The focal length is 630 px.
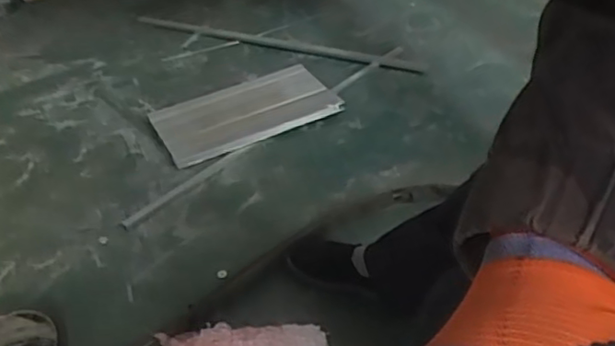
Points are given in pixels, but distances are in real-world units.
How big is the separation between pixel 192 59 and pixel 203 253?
0.884m

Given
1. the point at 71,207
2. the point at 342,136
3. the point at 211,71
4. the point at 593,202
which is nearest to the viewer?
the point at 593,202

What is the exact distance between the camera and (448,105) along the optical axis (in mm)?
1671

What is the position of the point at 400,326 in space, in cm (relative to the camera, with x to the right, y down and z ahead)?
(16.1, 26.7, 108.7)

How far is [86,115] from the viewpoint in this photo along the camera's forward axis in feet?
5.683

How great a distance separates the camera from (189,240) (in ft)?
4.357

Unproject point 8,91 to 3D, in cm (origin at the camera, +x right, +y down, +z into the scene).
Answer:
(-91.3, -24.9, 190.9)

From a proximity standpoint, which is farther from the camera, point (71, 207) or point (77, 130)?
point (77, 130)

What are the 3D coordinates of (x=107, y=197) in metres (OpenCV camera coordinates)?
(-0.467, 0.057, 1.457)

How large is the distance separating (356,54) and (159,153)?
2.359ft

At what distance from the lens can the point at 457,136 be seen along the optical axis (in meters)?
1.591

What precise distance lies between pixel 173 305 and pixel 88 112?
778mm

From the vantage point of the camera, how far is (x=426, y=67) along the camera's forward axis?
184.2 centimetres

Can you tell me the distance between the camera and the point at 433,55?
1921 millimetres

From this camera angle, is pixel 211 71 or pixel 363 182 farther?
pixel 211 71

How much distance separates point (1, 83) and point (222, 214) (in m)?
1.006

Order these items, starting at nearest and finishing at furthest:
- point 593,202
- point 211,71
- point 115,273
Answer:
1. point 593,202
2. point 115,273
3. point 211,71

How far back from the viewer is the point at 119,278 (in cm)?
123.6

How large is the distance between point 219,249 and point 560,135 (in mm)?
1105

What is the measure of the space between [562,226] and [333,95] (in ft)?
4.930

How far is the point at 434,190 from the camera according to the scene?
51.88 inches

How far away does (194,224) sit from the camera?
1366 mm
